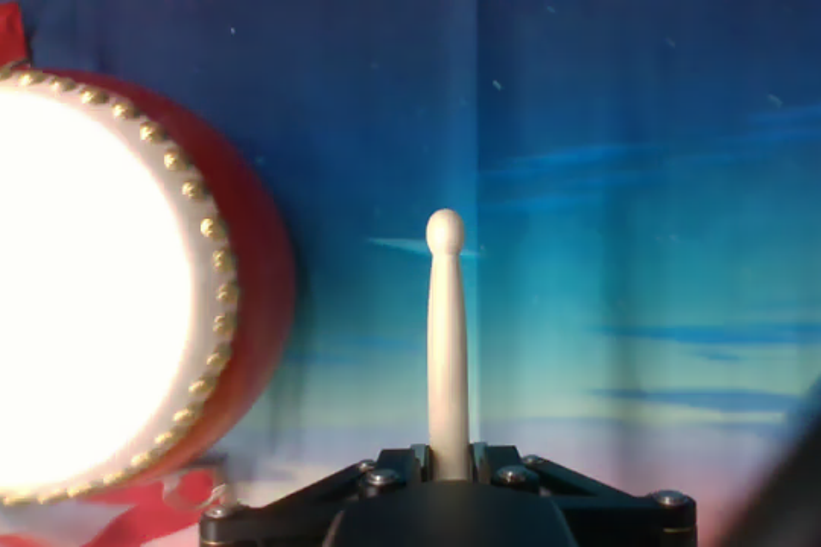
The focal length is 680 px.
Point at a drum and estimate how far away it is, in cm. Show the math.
Location: (133, 263)
Edge pixels: (131, 85), (131, 482)
Size in the image = 482 - 85 = 397 px
True size ≈ 16.5 cm
Distance from the camera = focal length * true size / size in the image = 680 * 16.5 / 397 = 28.3 cm
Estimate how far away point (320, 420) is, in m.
0.389
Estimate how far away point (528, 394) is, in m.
0.386
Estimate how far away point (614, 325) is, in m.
0.385
